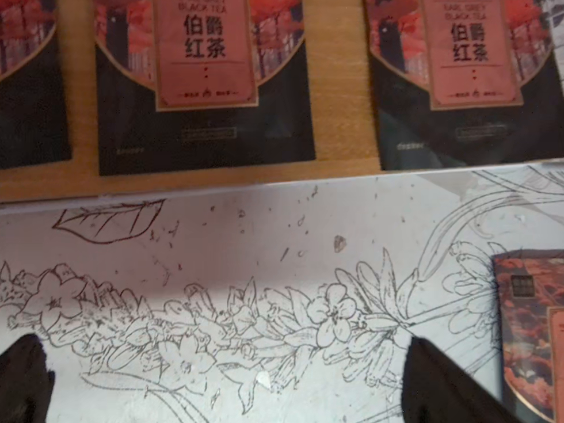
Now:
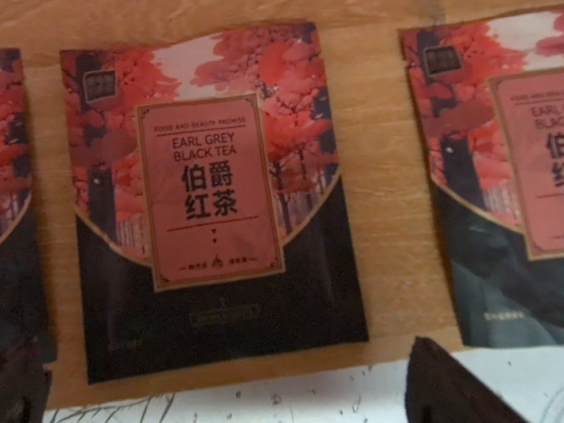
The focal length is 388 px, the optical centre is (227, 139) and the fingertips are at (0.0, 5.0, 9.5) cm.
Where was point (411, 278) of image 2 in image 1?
[348, 121]
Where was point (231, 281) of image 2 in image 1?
[217, 108]
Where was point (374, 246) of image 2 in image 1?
[325, 96]
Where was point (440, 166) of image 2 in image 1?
[377, 41]
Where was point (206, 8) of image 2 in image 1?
out of view
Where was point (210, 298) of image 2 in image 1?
[200, 120]
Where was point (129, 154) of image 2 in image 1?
out of view
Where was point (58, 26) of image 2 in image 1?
out of view
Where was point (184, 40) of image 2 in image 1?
out of view
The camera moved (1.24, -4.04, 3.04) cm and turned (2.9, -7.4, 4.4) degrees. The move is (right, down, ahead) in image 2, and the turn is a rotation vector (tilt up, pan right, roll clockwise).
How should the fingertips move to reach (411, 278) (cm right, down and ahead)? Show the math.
Same point in image 1: (348, 121)
Lens distortion: small
With the camera's turn undone = (348, 121) rotated by (-2.9, 7.4, -4.4) degrees = (404, 129)
Parallax in y = 129 − 278 = -149 px
Pixels from centre = 129 − 139 = -10 px
Depth = (focal length × move down − pixels from centre × move ahead) / parallax = (388 × (-4.04) − (-10) × 3.04) / (-149) = (-1567.52 − (-30.4)) / (-149) = -1537.12 / (-149) = 10.3 cm
Right of the camera ≈ 4.9 cm
Down from the camera ≈ 3.5 cm
From the fingertips = (right, down, depth) − fingertips = (4.9, 3.5, 10.3) − (0.0, 5.0, 9.5) = (4.9, -1.5, 0.8) cm
If I closed now, would that point be between the fingertips? maybe
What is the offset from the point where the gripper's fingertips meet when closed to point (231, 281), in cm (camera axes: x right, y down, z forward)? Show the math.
Same point in image 1: (217, 108)
Lens distortion: small
With the camera's turn undone = (217, 108) rotated by (-2.9, 7.4, -4.4) degrees = (266, 127)
Parallax in y = 127 − 281 = -154 px
Pixels from centre = 127 − 139 = -12 px
Depth = (focal length × move down − pixels from centre × move ahead) / parallax = (388 × (-4.04) − (-12) × 3.04) / (-154) = (-1567.52 − (-36.48)) / (-154) = -1531.04 / (-154) = 9.9 cm
Right of the camera ≈ 0.1 cm
Down from the camera ≈ 3.4 cm
From the fingertips = (right, down, depth) − fingertips = (0.1, 3.4, 9.9) − (0.0, 5.0, 9.5) = (0.1, -1.6, 0.4) cm
If I closed now, would that point be between the fingertips? maybe
